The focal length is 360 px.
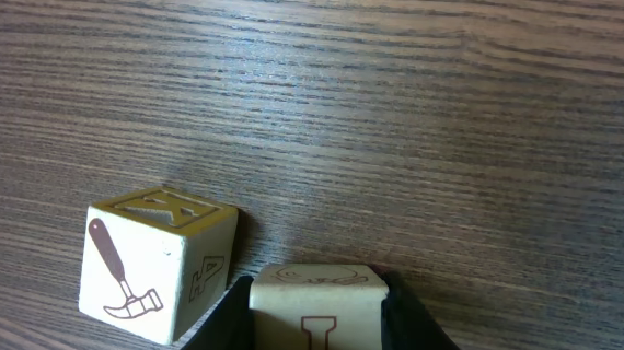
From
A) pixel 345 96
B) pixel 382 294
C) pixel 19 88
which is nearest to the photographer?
pixel 382 294

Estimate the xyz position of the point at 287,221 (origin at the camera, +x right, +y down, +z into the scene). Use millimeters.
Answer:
(-7, 14, 110)

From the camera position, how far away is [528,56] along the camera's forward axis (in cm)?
8.7

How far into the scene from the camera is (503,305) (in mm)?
97

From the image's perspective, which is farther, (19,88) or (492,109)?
(19,88)

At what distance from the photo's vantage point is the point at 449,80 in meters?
0.093

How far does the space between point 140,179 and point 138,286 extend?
0.044 meters

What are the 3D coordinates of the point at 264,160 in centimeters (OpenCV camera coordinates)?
(-1.4, -0.5, 10.9)

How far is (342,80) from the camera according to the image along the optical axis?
3.93 inches

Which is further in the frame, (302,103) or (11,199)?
(11,199)

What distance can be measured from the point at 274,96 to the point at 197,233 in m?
0.045

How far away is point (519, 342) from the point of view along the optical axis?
3.83 inches

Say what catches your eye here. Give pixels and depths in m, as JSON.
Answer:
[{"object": "small pale wooden letter cube", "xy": [319, 299], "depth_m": 0.077}]

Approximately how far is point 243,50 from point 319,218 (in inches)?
2.17

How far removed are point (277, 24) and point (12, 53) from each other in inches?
3.98

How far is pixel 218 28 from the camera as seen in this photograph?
107mm

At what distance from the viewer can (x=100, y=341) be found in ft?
0.447

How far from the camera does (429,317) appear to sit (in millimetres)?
69
